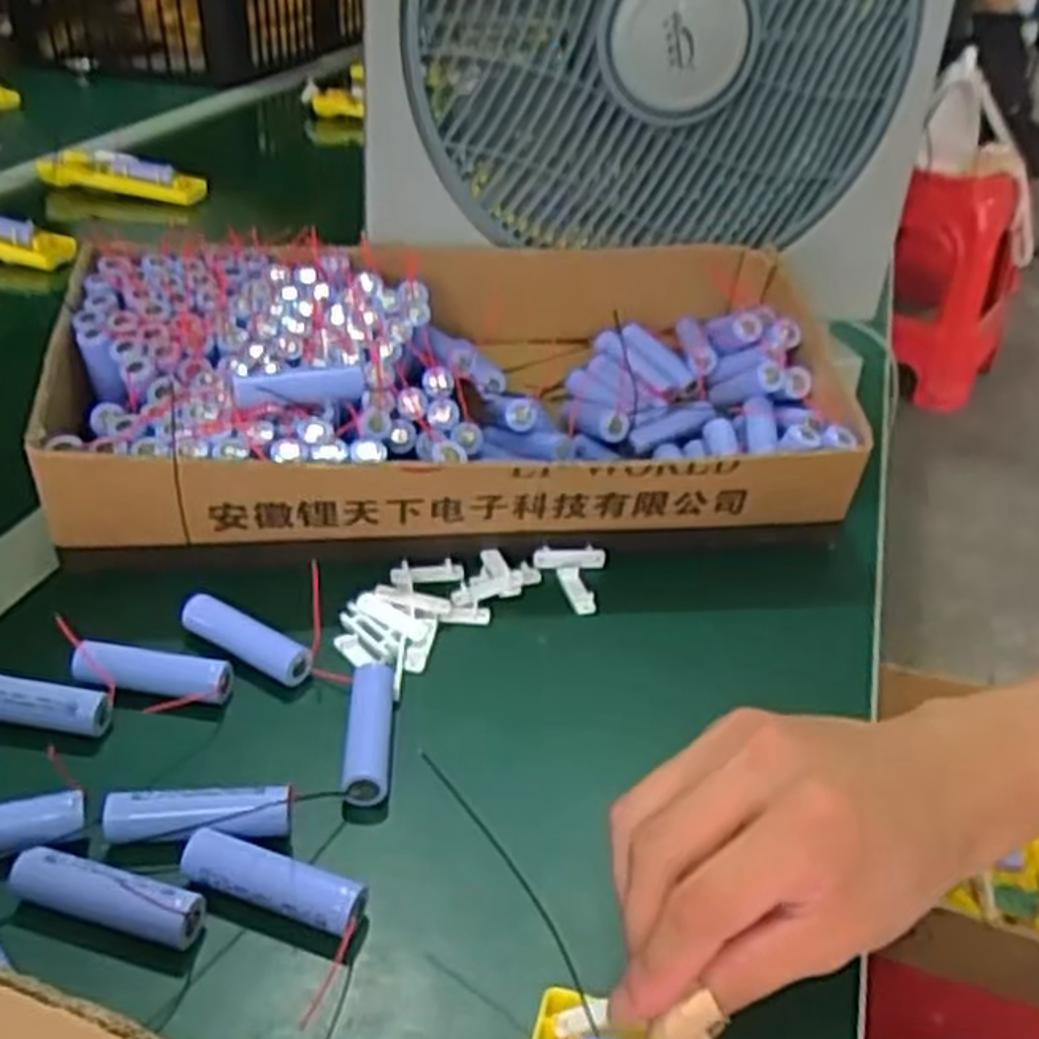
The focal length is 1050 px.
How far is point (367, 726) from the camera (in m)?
0.424
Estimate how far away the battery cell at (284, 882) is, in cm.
36.6
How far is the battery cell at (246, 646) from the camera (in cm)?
47.0
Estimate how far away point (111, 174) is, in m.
1.019
